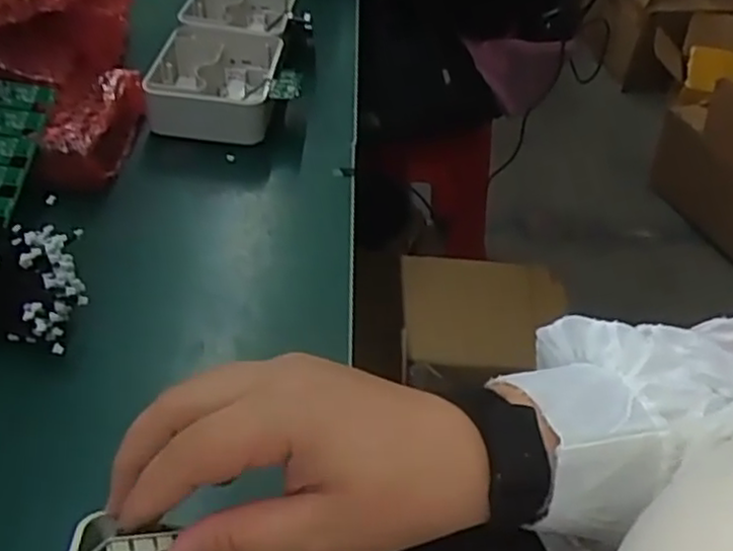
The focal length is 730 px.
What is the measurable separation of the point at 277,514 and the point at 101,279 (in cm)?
24.7

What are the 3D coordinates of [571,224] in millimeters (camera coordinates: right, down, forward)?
(503, -125, 1785)

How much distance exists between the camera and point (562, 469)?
0.286 meters

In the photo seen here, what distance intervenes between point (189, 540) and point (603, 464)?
0.537ft

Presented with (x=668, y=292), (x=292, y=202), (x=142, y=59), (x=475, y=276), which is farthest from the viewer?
(x=668, y=292)

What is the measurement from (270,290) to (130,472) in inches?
8.19

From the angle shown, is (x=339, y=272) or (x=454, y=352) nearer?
(x=339, y=272)

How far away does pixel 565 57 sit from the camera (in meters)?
1.122

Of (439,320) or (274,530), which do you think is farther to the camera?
(439,320)

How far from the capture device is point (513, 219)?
68.24 inches

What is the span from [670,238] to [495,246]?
415 mm

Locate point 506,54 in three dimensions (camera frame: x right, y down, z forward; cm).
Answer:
(20.2, -31.8, 104.6)

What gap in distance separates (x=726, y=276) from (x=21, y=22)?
1552 mm

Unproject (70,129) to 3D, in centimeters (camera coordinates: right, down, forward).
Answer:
(-21.1, -10.4, 51.9)

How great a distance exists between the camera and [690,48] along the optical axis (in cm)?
204.3

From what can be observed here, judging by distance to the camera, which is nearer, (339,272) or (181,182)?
(339,272)

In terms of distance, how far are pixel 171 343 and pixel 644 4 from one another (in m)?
2.157

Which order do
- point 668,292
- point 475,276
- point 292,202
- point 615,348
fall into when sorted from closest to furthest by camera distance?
point 615,348 → point 292,202 → point 475,276 → point 668,292

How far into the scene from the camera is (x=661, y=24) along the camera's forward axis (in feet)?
7.089

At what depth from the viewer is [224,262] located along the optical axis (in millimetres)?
491

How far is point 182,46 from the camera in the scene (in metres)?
0.635

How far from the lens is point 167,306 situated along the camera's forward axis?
17.78 inches

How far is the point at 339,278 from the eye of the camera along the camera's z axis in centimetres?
47.8
